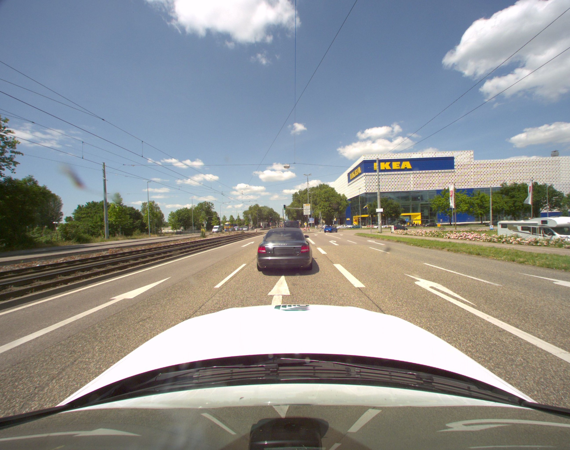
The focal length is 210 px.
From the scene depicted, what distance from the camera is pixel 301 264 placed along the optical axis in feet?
20.7

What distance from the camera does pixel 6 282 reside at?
678 centimetres

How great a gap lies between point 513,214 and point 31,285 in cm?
11486

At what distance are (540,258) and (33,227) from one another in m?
39.5

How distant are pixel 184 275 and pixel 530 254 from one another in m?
12.6

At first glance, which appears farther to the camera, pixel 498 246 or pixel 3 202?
pixel 3 202

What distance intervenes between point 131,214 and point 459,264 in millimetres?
97052

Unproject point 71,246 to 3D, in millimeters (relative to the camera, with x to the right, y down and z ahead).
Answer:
(-24458, 2572, 23965)

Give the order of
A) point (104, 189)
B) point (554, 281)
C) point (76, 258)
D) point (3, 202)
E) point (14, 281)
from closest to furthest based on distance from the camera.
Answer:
1. point (554, 281)
2. point (14, 281)
3. point (76, 258)
4. point (3, 202)
5. point (104, 189)

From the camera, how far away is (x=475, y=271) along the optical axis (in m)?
6.55

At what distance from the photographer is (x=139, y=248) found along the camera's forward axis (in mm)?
17572

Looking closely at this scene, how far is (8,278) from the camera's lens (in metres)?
7.53

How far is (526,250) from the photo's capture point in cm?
976

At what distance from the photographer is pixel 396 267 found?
23.6ft

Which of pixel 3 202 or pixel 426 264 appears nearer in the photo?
pixel 426 264

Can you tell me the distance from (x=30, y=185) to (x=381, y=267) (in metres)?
34.6

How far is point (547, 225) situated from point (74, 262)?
3950 cm

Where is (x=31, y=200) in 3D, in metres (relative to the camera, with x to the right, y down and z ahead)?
(-27.57, -2.51, 22.80)

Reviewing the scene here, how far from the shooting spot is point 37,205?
74.2ft

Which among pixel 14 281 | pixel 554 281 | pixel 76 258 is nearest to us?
pixel 554 281

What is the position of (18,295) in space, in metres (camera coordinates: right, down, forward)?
(-6.89, 1.80, 5.43)

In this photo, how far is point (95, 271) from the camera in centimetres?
866

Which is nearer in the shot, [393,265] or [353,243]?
[393,265]
